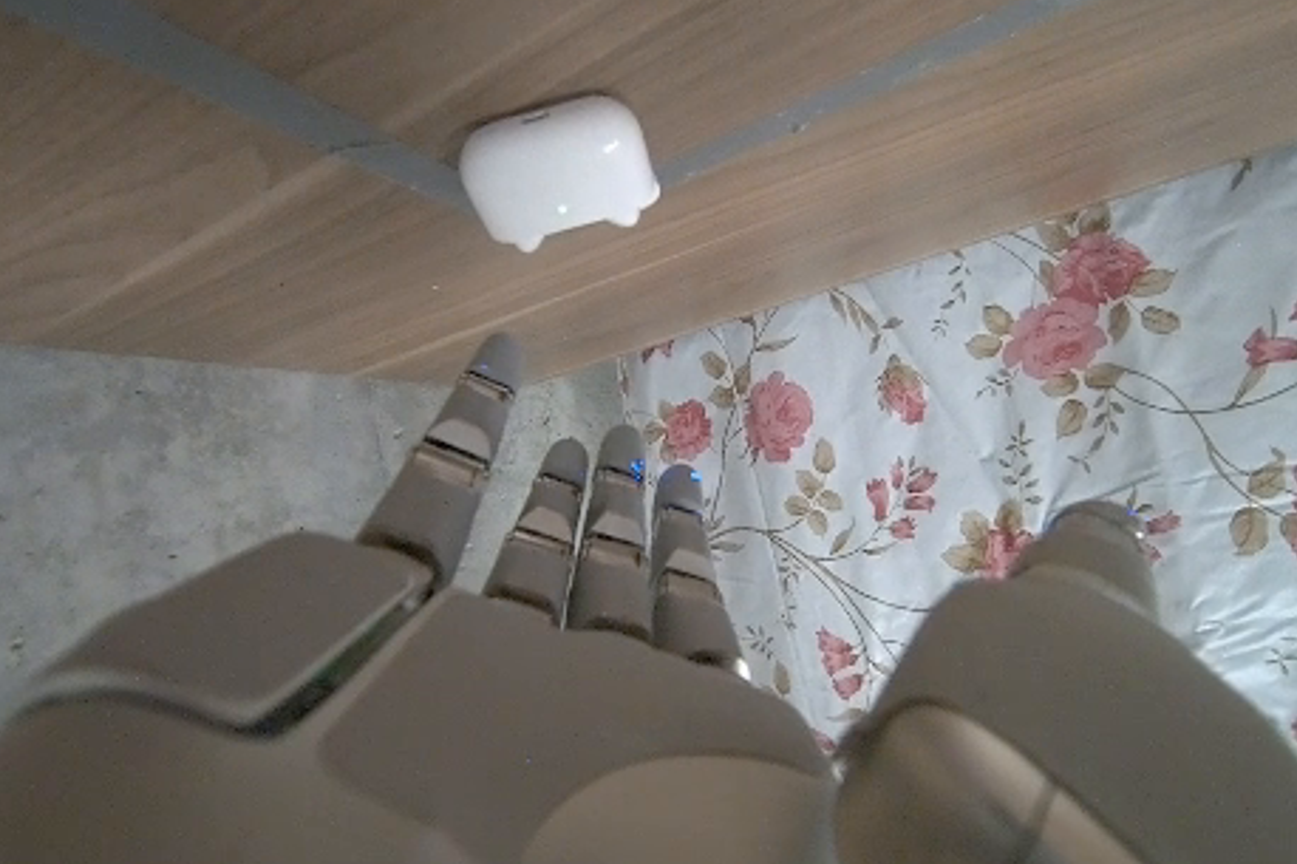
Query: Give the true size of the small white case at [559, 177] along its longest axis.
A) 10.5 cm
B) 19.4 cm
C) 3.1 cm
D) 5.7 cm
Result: D
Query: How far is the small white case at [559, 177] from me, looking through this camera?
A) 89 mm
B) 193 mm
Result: B
